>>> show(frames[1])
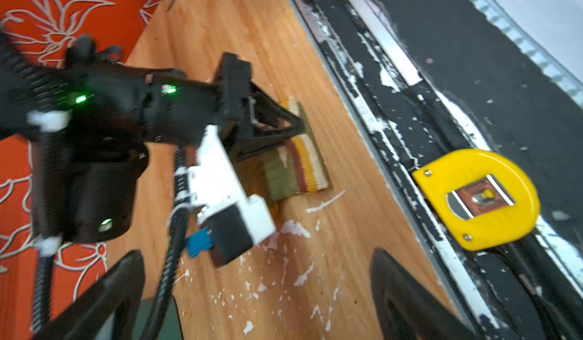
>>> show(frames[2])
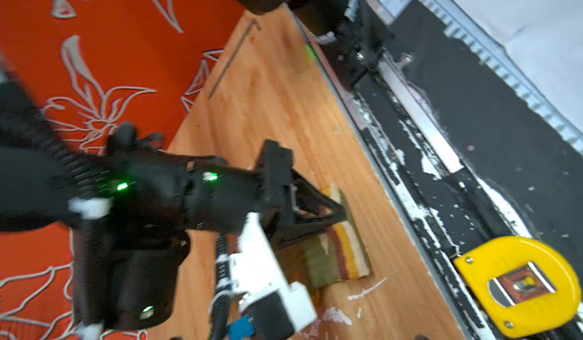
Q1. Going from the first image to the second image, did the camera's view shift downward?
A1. No.

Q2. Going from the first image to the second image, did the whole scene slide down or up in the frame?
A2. Down.

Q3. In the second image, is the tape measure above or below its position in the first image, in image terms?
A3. Below.

